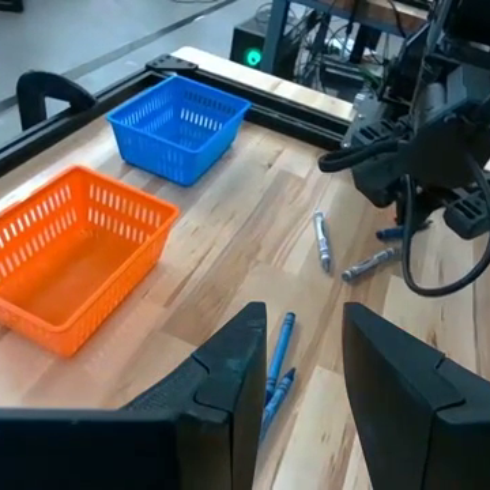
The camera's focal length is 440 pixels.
Going 38 centimeters along the direction the fingers point: short of the orange basket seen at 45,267 still? Return a boolean.
Answer: False
Is 60 centimeters more than the distance from the fingertips to the grey crayon seen at 384,256? Return a boolean.
Answer: True
Measure the sideways offset of the orange basket from the jaws.
Answer: My estimate is 20.3 centimeters left.
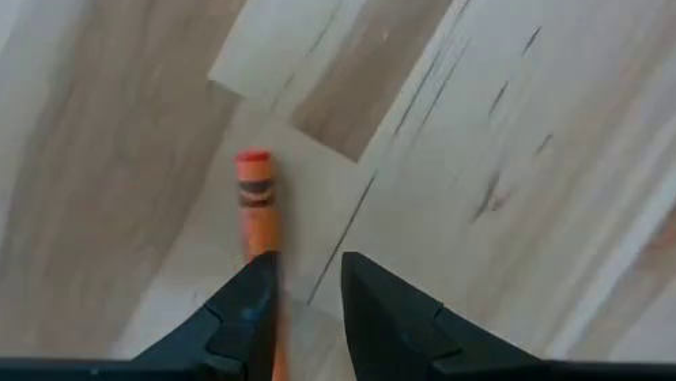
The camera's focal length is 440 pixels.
Is 6 centimeters more than the distance from the fingertips to the orange crayon? Return a boolean.
Answer: True
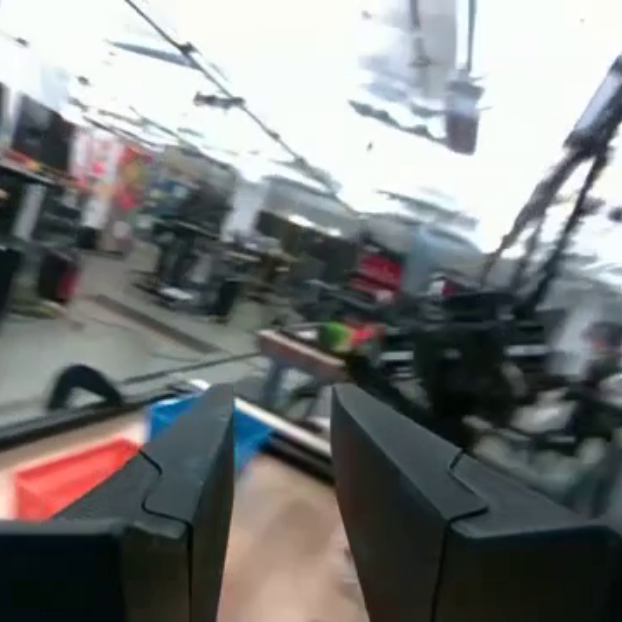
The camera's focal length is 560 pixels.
Is 25 centimeters more than the distance from the fingertips to the orange basket seen at 57,481? Return a boolean.
Answer: False
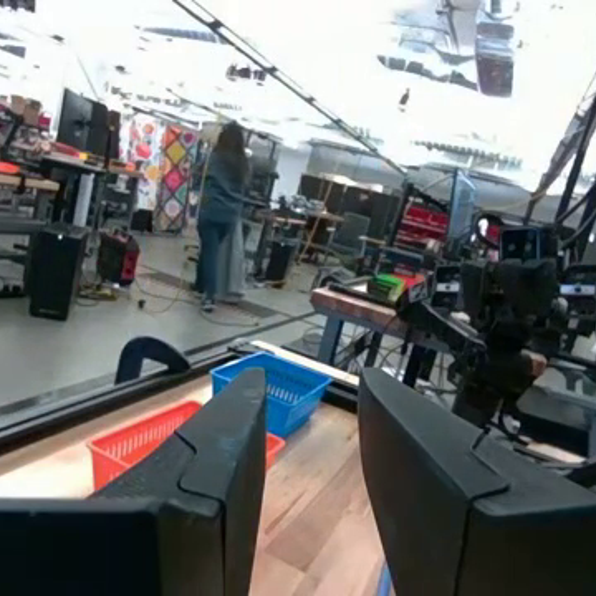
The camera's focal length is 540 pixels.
Is 30 centimeters more than the distance from the fingertips to the orange basket seen at 120,447? Return a boolean.
Answer: False
